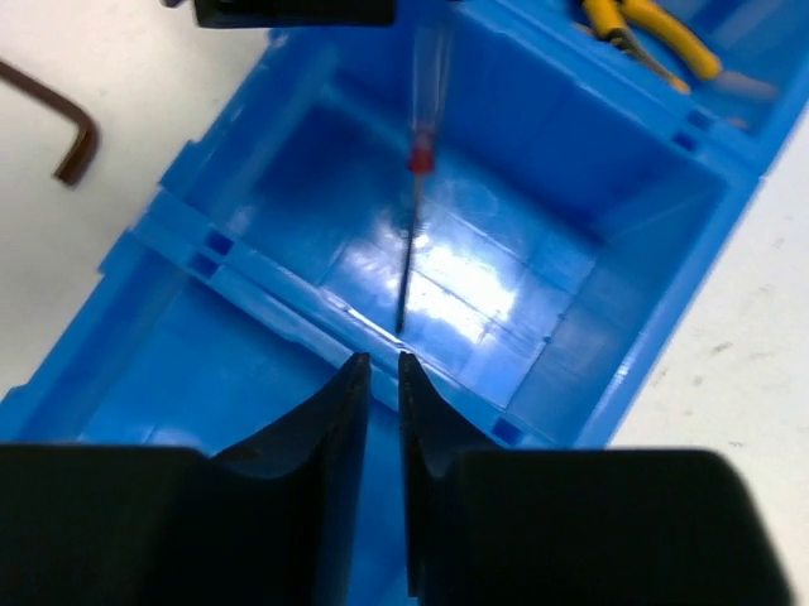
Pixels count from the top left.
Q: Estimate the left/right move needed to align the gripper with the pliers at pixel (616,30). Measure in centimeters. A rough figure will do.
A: right 13 centimeters
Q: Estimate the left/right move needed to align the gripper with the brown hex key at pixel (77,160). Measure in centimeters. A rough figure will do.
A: left 19 centimeters
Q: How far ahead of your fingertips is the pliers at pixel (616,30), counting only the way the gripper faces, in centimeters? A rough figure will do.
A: approximately 24 centimeters
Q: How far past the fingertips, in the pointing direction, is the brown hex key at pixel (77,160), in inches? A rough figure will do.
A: approximately 7 inches
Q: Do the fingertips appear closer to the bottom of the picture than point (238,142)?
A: yes
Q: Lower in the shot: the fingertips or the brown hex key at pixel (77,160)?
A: the fingertips
